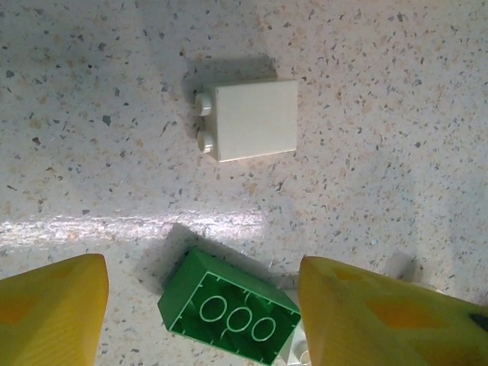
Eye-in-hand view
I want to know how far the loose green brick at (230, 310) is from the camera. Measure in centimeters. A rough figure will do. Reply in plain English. Seen from the camera, the loose green brick at (230, 310) lies at a depth of 16 centimeters.
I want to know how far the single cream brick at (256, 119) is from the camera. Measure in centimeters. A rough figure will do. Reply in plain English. Seen from the camera, the single cream brick at (256, 119) lies at a depth of 15 centimeters.
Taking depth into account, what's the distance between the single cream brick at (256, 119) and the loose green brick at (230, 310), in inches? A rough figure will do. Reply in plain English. The distance from the single cream brick at (256, 119) to the loose green brick at (230, 310) is 3 inches.
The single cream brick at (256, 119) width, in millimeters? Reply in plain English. The physical width of the single cream brick at (256, 119) comes out to 42 millimeters.
